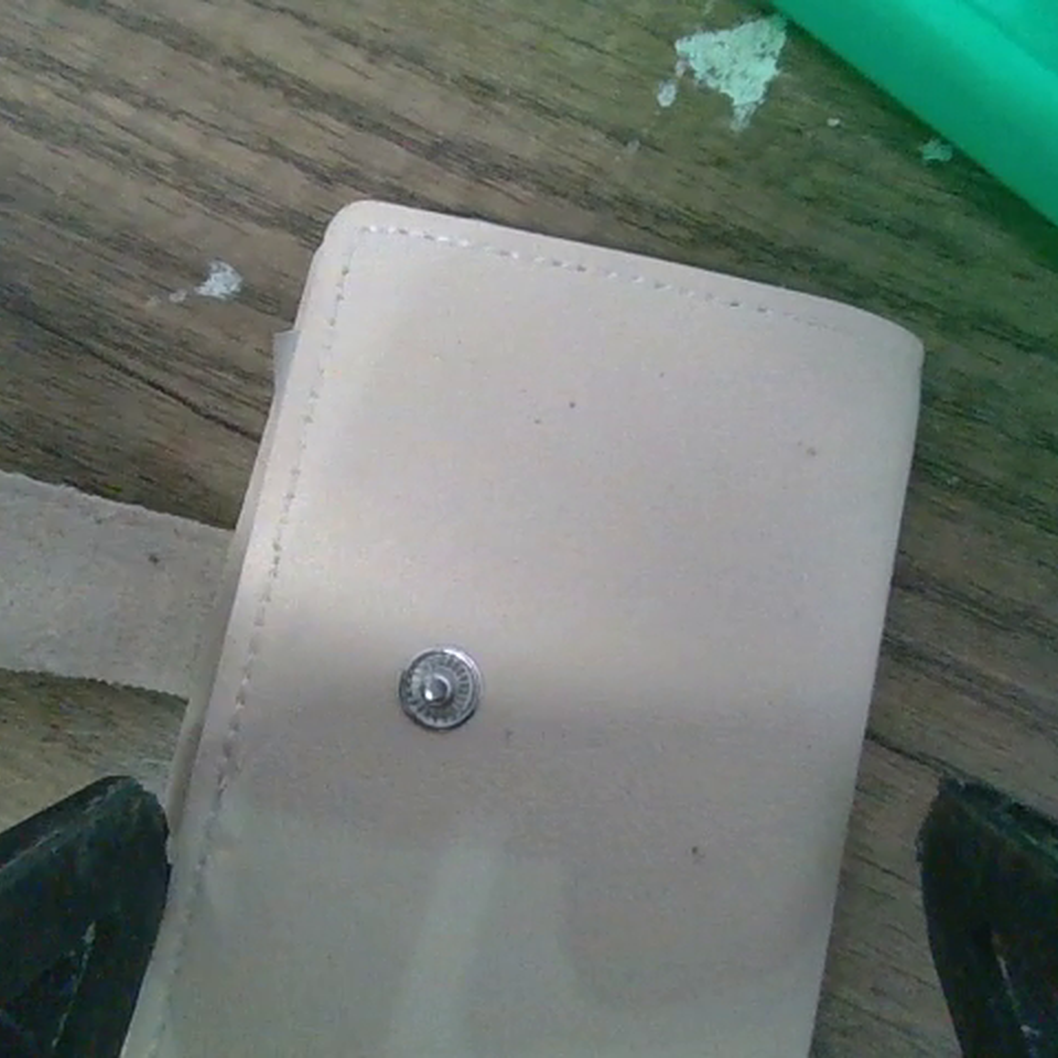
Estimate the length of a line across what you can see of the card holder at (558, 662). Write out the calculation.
Actual span ≈ 7.1 cm
Edges: (226, 624), (862, 735)
Span in the image = sqrt((862 - 226)^2 + (735 - 624)^2) = 646 px
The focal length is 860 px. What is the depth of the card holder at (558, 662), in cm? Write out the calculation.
Depth = focal length * actual span / span in the image = 860 * 7.1 / 646 = 9.5 cm
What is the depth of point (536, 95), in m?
0.119
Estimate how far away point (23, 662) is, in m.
0.108
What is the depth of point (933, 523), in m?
0.114
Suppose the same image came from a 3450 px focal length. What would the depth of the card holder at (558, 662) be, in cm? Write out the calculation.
Depth = focal length * actual span / span in the image = 3450 * 7.1 / 646 = 37.9 cm
